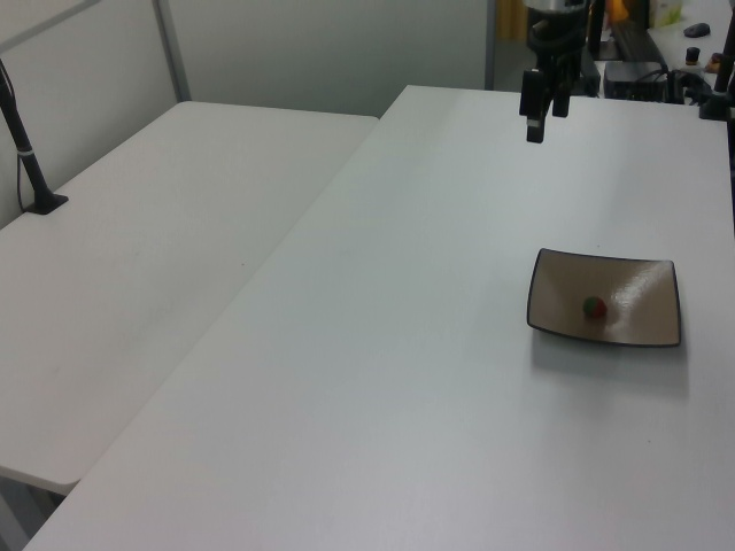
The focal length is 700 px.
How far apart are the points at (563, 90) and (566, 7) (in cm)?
16.0
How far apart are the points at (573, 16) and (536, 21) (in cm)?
4.4
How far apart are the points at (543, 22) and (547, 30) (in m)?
0.011
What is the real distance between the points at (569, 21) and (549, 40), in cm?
3.2
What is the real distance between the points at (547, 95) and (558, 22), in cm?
9.2
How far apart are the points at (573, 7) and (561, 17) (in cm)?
2.4
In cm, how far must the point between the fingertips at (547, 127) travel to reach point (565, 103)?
4.9
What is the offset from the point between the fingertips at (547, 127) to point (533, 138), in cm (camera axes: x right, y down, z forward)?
-2.9, 2.3, -4.3
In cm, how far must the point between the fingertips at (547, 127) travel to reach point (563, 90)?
5.9
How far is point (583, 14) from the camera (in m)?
0.866
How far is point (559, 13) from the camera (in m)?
0.854
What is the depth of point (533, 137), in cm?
93.2
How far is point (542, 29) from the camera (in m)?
0.869
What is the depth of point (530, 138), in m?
0.937
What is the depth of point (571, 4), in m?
0.836
